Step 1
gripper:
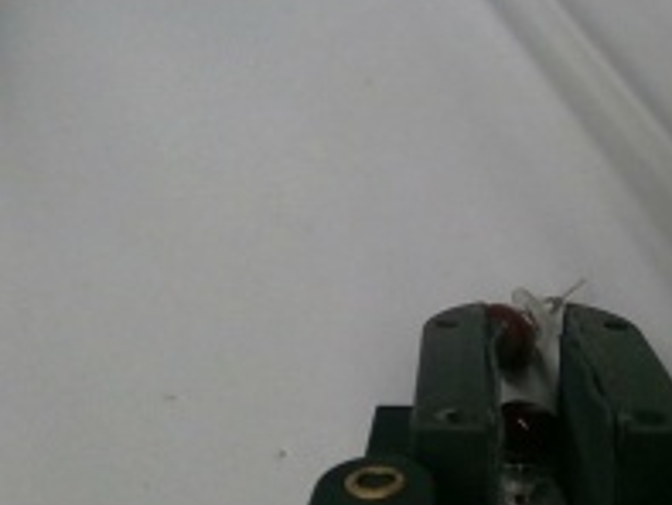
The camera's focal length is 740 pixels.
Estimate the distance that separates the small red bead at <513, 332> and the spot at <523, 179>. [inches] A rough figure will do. 2
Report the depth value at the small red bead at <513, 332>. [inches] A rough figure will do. 4
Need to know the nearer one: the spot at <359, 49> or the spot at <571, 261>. spot at <571, 261>
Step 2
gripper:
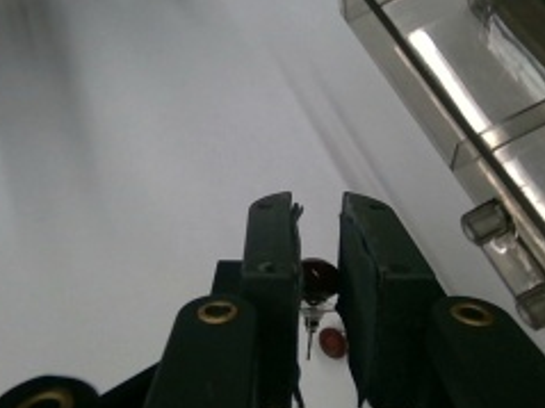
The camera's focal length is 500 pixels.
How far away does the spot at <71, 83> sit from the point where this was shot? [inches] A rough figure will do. 10
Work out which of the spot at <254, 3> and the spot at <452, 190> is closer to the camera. spot at <452, 190>
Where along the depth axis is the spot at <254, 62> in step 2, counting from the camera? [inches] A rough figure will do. 9
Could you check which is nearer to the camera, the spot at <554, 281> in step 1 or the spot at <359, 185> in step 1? spot at <554, 281> in step 1
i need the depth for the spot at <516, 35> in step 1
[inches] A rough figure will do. 6
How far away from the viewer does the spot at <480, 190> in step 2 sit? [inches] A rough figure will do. 6
